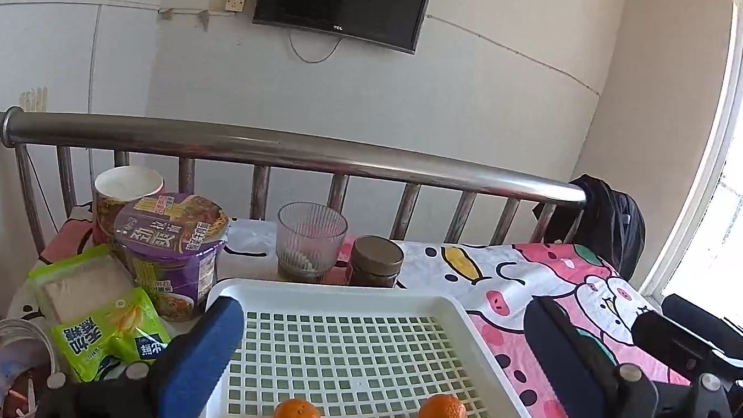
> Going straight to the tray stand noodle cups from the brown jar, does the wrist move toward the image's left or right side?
left
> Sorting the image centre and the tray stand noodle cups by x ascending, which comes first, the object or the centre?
the object
